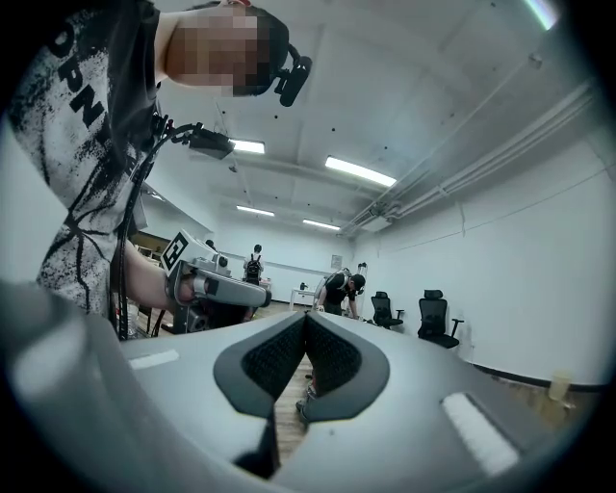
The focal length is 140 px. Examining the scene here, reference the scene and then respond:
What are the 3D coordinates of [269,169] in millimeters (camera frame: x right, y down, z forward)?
(-1037, -1847, 3385)

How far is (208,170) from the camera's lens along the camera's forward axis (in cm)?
381.7

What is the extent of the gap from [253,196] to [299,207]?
178.6cm

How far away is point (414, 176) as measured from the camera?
261.0cm

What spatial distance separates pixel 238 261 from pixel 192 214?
8.591 feet

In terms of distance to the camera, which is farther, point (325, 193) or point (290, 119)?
point (325, 193)

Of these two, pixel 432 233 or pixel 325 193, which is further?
pixel 325 193

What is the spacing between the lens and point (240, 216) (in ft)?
20.253

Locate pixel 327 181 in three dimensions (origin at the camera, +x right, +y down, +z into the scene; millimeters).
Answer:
(457, -1545, 3487)

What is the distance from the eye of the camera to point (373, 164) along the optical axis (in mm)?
2948

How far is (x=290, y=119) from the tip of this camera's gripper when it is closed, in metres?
3.281

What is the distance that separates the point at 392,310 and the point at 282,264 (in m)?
4.477

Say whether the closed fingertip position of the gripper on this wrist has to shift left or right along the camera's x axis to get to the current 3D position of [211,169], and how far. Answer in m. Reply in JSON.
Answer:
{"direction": "left", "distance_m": 3.109}

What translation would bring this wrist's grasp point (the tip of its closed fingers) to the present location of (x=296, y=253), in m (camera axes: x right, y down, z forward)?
(-0.557, 0.450, 6.210)

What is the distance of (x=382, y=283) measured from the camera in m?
4.033

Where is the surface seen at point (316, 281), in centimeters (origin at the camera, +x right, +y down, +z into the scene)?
(28.7, 174.5, 625.5)

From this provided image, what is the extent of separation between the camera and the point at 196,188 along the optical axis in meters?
4.170

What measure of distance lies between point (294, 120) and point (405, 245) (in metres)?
3.906

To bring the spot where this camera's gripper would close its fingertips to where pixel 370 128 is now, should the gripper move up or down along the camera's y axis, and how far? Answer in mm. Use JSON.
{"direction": "up", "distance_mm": 2191}

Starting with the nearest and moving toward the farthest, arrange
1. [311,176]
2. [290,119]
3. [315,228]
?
[290,119] → [311,176] → [315,228]

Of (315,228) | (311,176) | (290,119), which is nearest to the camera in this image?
(290,119)

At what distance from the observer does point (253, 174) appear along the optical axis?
3918 millimetres

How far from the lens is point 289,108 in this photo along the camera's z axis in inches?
81.24

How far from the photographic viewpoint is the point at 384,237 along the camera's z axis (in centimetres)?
446.4

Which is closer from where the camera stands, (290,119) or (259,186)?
(290,119)

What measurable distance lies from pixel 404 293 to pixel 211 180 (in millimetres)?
6845

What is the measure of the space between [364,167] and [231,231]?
589.4 centimetres
